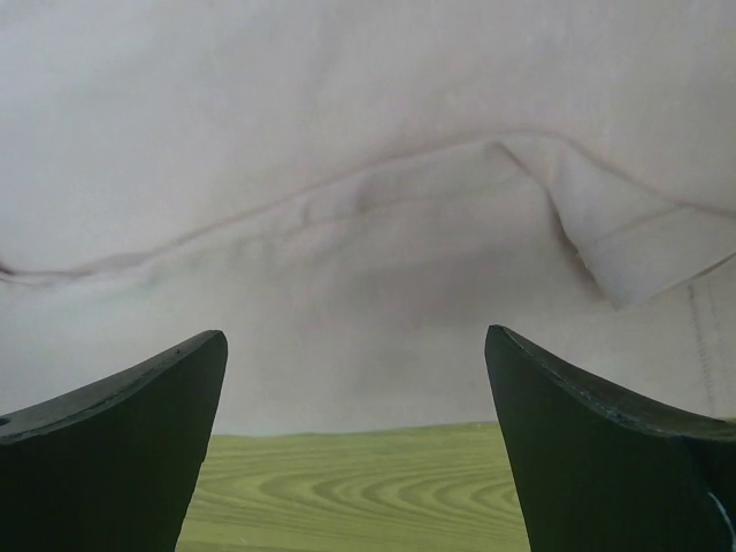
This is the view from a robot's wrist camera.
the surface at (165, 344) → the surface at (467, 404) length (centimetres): 17.1
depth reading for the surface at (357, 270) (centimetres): 21.9
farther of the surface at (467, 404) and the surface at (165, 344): surface at (165, 344)
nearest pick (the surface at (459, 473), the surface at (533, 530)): surface at (533, 530)
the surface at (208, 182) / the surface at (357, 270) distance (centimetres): 8.7
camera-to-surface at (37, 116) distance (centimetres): 24.2
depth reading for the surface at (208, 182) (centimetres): 22.7
